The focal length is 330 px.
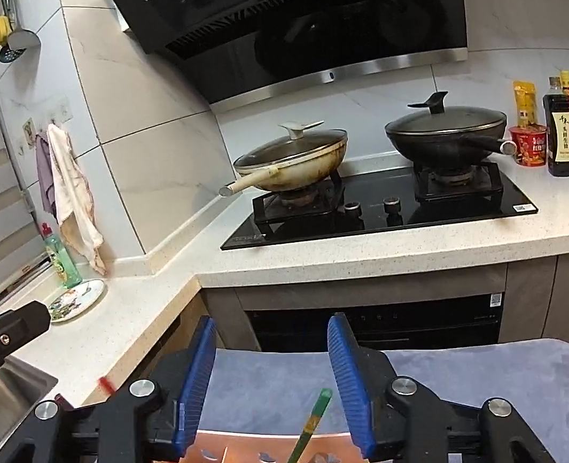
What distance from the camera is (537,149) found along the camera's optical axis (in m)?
0.738

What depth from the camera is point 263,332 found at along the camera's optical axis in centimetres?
80.0

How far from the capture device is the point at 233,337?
0.842m

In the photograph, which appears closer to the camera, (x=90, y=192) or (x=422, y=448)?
(x=422, y=448)

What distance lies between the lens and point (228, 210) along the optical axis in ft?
3.735

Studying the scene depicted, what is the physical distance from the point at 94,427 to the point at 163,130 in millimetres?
966

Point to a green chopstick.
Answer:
(303, 437)

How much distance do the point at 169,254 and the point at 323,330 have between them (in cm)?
45.2

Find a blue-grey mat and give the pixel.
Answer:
(510, 396)

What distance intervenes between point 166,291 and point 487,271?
2.217 ft

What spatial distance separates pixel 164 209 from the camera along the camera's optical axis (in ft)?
2.899

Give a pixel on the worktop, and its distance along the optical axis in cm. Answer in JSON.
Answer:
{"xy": [429, 247], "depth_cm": 57.6}

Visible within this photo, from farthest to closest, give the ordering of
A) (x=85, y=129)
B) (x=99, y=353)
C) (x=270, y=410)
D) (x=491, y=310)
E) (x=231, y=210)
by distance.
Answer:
(x=231, y=210) → (x=85, y=129) → (x=491, y=310) → (x=99, y=353) → (x=270, y=410)

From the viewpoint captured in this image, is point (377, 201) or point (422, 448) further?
point (377, 201)

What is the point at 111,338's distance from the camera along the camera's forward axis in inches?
22.69

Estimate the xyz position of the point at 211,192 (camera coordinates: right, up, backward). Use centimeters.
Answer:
(-24.8, 13.4, -111.4)

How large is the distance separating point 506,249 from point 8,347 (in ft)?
2.209

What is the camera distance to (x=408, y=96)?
0.970 m

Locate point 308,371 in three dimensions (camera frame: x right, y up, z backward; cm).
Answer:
(3.7, -20.9, -46.5)

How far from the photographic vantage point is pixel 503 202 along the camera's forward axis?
0.624 metres
